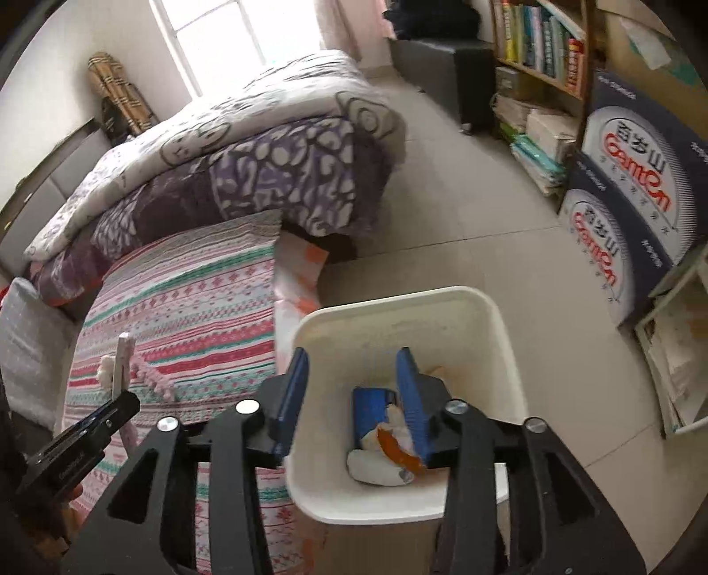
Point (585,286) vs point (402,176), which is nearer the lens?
point (585,286)

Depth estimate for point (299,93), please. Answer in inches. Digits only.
17.4

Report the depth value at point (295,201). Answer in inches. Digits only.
17.6

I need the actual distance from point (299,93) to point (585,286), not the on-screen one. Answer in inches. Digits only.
30.7

